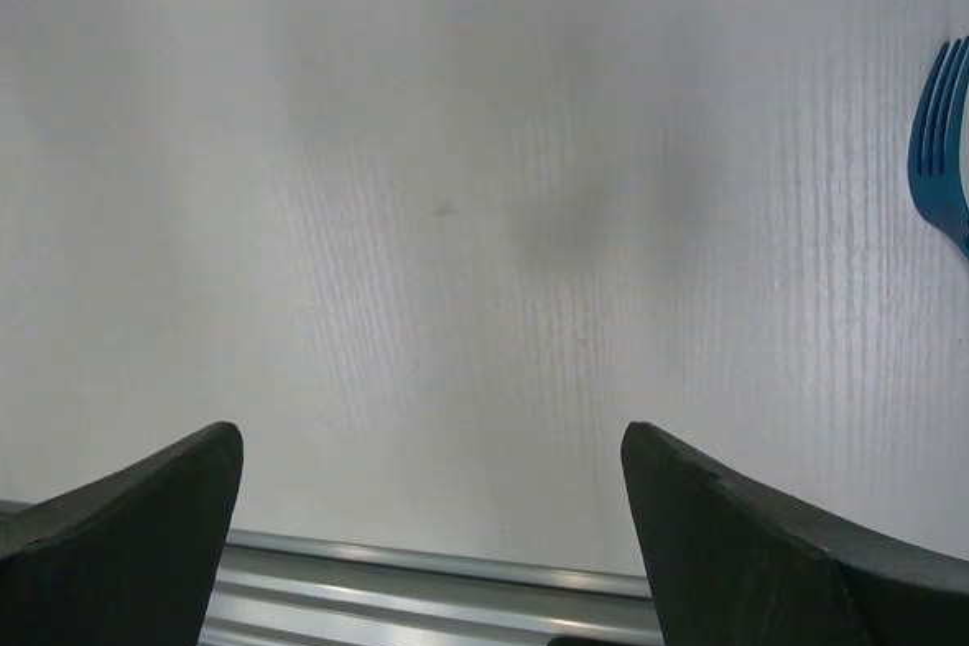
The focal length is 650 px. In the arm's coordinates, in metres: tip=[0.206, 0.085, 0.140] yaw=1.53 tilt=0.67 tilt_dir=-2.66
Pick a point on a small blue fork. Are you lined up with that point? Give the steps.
Small blue fork: pixel (933, 170)
Going straight down, the gripper lands at: (549, 304)
Offset right in the picture ≈ 0.121 m
Offset up in the picture ≈ 0.058 m
Picture right, in the arm's axes = (cos(yaw), sin(yaw)) = (cos(1.53), sin(1.53)) = (0.041, 0.999)
Picture up, in the arm's axes = (-sin(yaw), cos(yaw)) = (-0.999, 0.041)
Move = offset right × picture right + offset up × picture up = 0.121 × (0.041, 0.999) + 0.058 × (-0.999, 0.041) = (-0.053, 0.123) m
Target = tip + move = (0.206, 0.085) + (-0.053, 0.123) = (0.153, 0.208) m
Distance to move = √((-0.053)² + 0.123²) = 0.134 m
Lined up (within 0.02 m)? 0.134 ≥ 0.02, so no
